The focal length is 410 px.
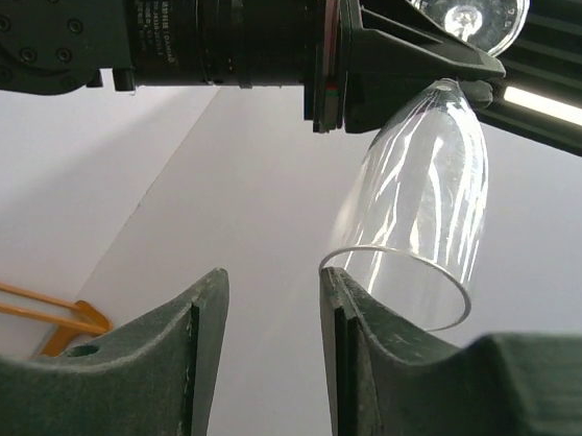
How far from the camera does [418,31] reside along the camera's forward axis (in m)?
0.216

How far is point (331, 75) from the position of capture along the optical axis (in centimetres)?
21.2

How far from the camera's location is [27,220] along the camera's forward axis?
0.672m

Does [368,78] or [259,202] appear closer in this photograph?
[368,78]

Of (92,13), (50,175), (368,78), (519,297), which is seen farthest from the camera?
(50,175)

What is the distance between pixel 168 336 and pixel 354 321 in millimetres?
39

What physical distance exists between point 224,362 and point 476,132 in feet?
2.067

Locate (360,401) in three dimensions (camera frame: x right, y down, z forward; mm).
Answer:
(13, 34, 75)

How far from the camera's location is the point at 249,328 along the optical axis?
720mm

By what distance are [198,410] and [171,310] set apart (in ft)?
0.079

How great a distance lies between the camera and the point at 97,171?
74.1 cm

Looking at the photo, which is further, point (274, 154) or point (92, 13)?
point (274, 154)

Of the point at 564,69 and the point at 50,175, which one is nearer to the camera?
the point at 50,175

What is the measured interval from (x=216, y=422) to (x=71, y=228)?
0.429 metres

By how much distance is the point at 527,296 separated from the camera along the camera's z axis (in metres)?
0.618

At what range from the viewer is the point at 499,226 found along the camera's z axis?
26.07 inches

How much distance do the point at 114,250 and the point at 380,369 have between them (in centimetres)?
86.1

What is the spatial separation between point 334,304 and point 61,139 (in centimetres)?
68.9

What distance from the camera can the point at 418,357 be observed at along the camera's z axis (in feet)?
0.218

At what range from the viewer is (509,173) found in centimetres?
68.6

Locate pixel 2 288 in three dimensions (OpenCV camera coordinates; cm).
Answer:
(-46.1, 11.2, 65.2)

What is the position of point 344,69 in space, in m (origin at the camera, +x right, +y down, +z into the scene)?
(0.027, -0.074, 0.204)

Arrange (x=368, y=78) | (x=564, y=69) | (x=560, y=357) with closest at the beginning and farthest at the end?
(x=560, y=357) < (x=368, y=78) < (x=564, y=69)
